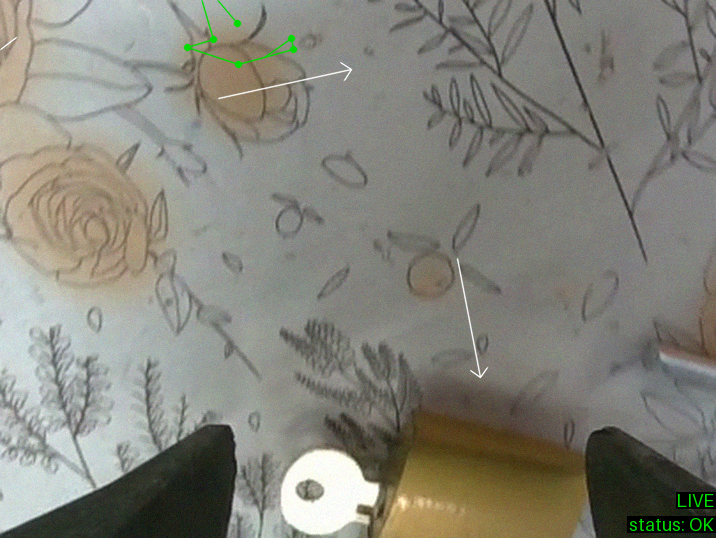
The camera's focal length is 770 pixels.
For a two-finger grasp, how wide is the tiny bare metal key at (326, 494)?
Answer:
0.019 m wide.
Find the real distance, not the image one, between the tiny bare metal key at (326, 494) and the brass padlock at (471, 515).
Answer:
That's roughly 0.031 m.
